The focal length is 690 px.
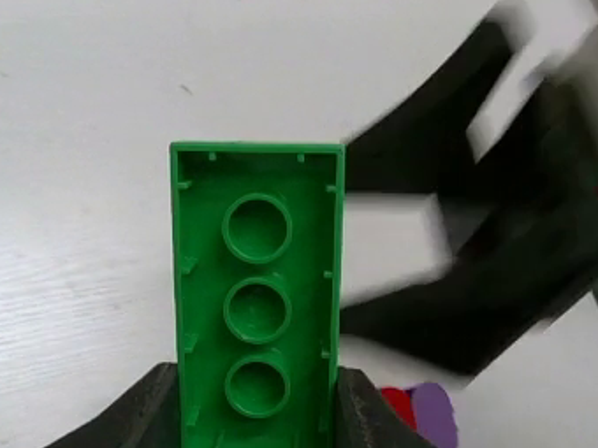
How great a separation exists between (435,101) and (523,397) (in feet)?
1.374

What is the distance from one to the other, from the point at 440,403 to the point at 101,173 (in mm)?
316

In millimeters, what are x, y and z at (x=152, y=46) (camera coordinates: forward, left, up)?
(578, 120, 143)

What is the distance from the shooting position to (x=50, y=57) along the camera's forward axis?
1.741 feet

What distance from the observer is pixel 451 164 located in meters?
0.321

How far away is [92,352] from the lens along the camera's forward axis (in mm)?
460

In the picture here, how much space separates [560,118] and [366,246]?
0.349 metres

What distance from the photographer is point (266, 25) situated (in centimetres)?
64.4

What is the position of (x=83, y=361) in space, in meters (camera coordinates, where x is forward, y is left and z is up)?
(0.456, 0.145, -0.093)

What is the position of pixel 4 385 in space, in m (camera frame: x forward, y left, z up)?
(0.427, 0.188, -0.103)

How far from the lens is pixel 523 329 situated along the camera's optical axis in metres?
0.256

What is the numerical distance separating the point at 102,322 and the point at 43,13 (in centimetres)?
24.6

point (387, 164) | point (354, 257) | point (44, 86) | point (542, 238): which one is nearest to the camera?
point (542, 238)

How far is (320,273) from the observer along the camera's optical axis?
0.438ft

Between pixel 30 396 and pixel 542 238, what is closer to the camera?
pixel 542 238

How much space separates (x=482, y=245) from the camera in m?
0.299

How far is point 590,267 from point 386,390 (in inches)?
12.63

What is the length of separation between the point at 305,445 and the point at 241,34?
535 millimetres

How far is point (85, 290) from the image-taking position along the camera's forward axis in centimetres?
47.5

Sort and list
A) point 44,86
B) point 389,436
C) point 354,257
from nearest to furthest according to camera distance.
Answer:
point 389,436 → point 44,86 → point 354,257

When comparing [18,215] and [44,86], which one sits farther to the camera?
[44,86]

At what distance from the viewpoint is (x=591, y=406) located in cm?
65.9

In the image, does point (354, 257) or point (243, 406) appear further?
point (354, 257)
